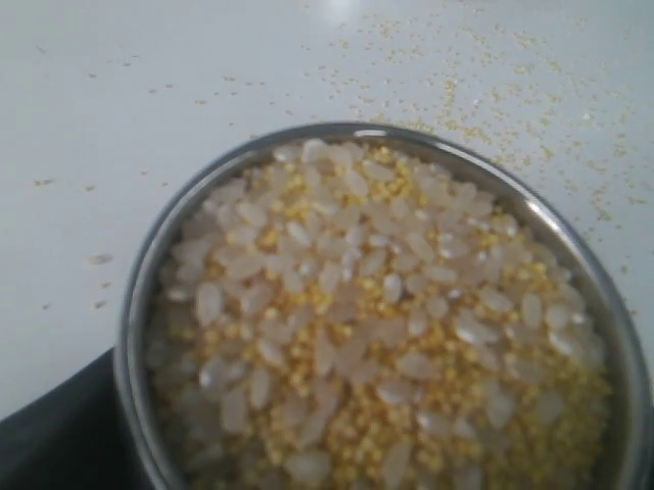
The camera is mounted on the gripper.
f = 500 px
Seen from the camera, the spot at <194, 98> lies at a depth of 7 inches.
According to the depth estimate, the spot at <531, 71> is 9 inches from the camera.
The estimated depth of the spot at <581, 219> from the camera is 7 inches.
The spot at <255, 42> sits 8 inches from the camera.
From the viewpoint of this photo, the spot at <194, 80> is 8 inches away.
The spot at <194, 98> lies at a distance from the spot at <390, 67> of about 3 inches.
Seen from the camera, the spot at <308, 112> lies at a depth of 8 inches.
